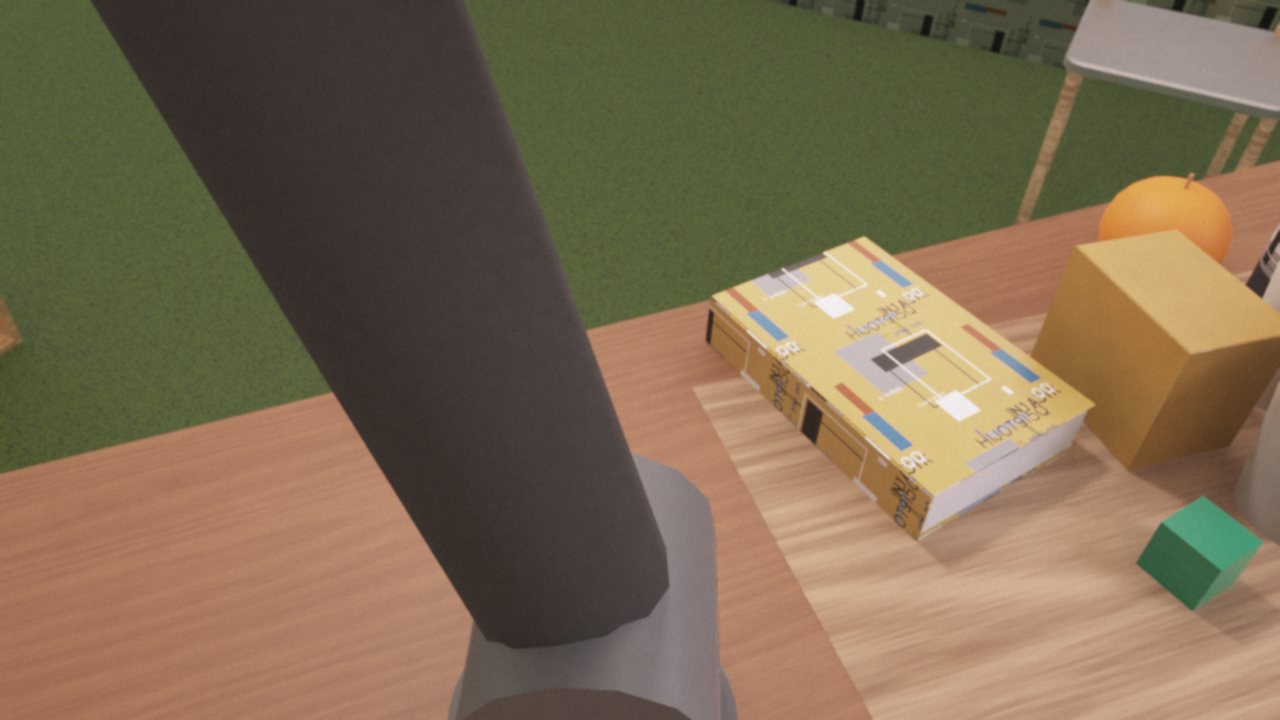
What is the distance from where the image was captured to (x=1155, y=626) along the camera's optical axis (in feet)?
1.55

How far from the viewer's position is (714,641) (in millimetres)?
337

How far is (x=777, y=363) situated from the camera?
0.55m

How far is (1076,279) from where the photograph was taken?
559 millimetres

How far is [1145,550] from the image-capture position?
491mm

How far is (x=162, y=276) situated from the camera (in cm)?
214.9

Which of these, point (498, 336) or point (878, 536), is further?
point (878, 536)

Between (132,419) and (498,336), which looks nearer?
(498,336)

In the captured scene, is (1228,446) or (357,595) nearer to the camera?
(357,595)

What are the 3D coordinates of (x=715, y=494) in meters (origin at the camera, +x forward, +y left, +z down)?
(0.522, -0.040, 0.071)

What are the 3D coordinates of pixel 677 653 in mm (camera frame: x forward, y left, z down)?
(308, -12, 91)

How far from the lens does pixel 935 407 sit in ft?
1.73

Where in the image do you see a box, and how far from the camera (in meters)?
(1159, 346), 0.508 meters

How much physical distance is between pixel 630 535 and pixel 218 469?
12.35 inches

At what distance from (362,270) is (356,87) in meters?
0.04

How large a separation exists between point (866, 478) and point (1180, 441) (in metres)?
0.18

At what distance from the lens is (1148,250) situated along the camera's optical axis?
554 mm

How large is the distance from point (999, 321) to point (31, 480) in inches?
22.34
